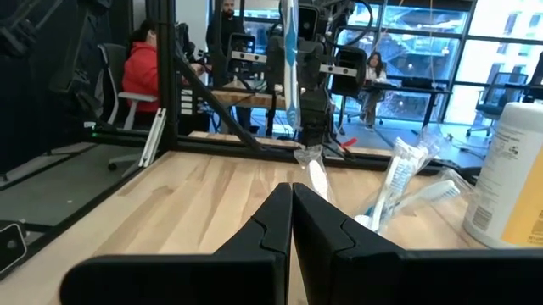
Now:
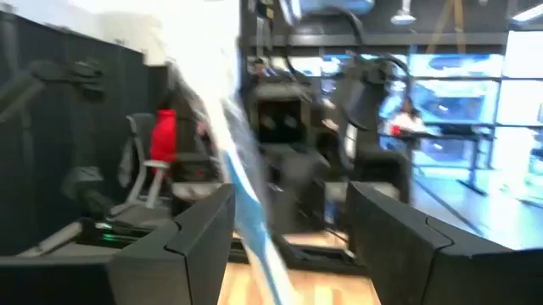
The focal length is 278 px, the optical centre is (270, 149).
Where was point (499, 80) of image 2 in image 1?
[464, 39]
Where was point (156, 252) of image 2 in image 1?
on the gripper
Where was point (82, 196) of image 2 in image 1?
[74, 93]
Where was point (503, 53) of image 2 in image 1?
[472, 11]
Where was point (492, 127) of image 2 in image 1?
[449, 83]
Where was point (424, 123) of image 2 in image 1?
[388, 76]
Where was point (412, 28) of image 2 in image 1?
out of view
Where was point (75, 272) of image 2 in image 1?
on the gripper
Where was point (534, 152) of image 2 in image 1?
[478, 107]
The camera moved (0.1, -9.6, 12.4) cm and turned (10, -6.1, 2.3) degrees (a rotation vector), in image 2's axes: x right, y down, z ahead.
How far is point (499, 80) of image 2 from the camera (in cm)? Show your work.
Match in image 1: (464, 39)
Lens distortion: small
With the camera's turn undone = (464, 39) rotated by (-10, 6.1, -2.3) degrees = (495, 77)
Disparity in x = 495 - 499 = -4 px, too small to triangulate
Depth ≈ 383.1 cm
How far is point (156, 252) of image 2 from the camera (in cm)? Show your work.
Match in image 1: it moves with the camera, so can't triangulate
Depth ≈ 5.8 cm
